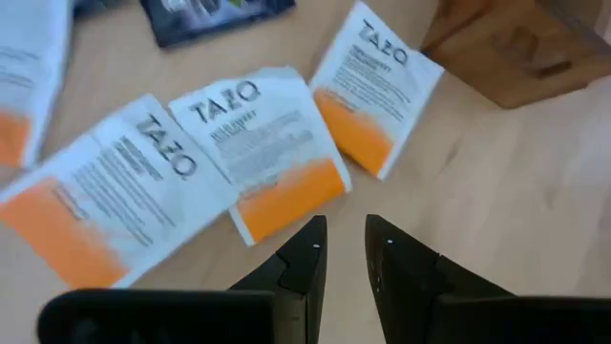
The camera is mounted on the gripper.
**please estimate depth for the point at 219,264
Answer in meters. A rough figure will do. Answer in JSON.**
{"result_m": 0.15}

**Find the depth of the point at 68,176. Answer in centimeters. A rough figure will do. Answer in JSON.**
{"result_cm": 13}

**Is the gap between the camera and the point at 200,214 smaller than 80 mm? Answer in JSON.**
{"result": false}

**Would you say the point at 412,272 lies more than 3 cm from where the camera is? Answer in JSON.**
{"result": true}

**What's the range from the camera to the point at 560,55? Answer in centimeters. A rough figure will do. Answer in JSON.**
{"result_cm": 16}

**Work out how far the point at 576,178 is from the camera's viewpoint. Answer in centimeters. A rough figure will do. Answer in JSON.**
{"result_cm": 23}

